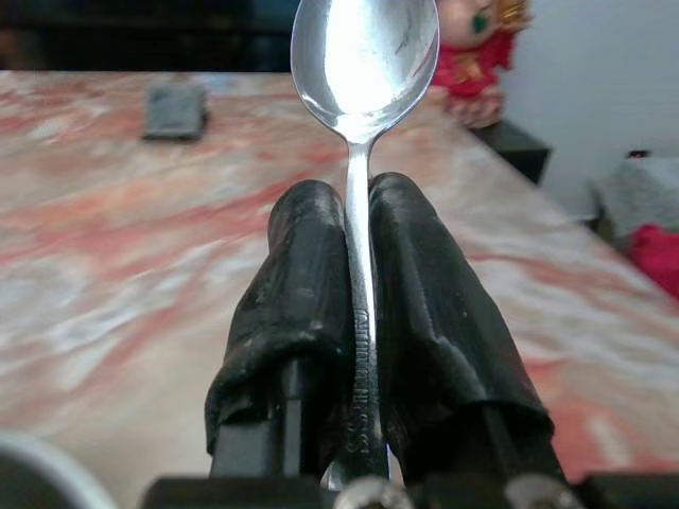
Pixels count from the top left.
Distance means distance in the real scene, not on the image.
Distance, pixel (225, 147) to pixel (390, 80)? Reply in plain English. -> Pixel (390, 80) lies at a distance from pixel (225, 147) of about 34.8 cm.
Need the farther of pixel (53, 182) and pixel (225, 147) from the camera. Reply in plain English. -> From the camera's viewpoint, the farther of pixel (53, 182) and pixel (225, 147) is pixel (225, 147).
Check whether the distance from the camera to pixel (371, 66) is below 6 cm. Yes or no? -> no
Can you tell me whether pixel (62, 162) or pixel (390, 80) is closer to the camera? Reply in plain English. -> In this photo, of pixel (62, 162) and pixel (390, 80), the one closer to the camera is pixel (390, 80).
